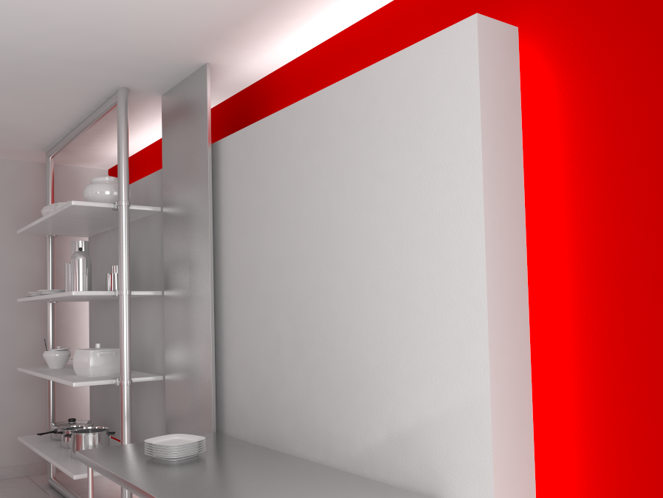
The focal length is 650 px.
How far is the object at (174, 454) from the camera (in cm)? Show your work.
Opposite edges: (144, 450), (204, 451)
Actual size ≈ 25.6 cm
Size in pixels = √((204 − 144)² + (451 − 450)²) = 60 px
Depth = focal length × actual size / size in pixels = 650 × 25.6 / 60 = 277.3 cm
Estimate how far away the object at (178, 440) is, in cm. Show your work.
Opposite edges: (145, 439), (204, 439)
Actual size ≈ 25.6 cm
Size in pixels = 204 − 145 = 59 px
Depth = focal length × actual size / size in pixels = 650 × 25.6 / 59 = 282.0 cm
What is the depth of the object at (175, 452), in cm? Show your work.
Opposite edges: (144, 451), (200, 453)
Actual size ≈ 23.8 cm
Size in pixels = √((200 − 144)² + (453 − 451)²) = 56 px
Depth = focal length × actual size / size in pixels = 650 × 23.8 / 56 = 276.2 cm
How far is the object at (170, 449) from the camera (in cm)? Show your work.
Opposite edges: (144, 450), (205, 447)
Actual size ≈ 26.0 cm
Size in pixels = √((205 − 144)² + (450 − 447)²) = 61 px
Depth = focal length × actual size / size in pixels = 650 × 26.0 / 61 = 277.0 cm
